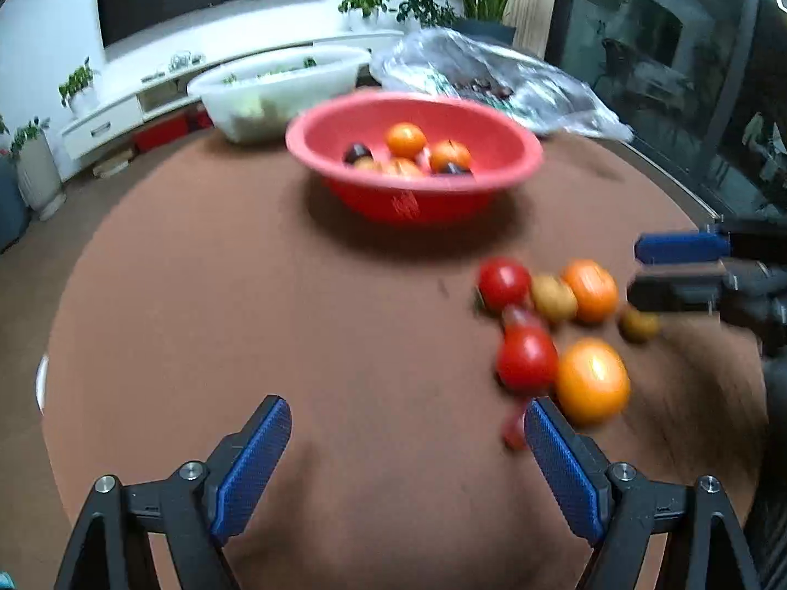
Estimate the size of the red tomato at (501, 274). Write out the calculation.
Physical size ≈ 2.7 cm
Edges: (495, 258), (512, 304)
Apparent size = √((512 - 495)² + (304 - 258)²) = 49 px
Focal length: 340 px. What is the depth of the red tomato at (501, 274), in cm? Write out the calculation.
Depth = focal length · physical size / apparent size = 340 · 2.7 / 49 = 18.7 cm
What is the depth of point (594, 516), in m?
0.060
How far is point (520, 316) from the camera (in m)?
0.174
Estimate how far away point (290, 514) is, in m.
0.122
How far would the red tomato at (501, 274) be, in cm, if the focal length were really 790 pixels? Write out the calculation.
Depth = focal length · physical size / apparent size = 790 · 2.7 / 49 = 43.5 cm
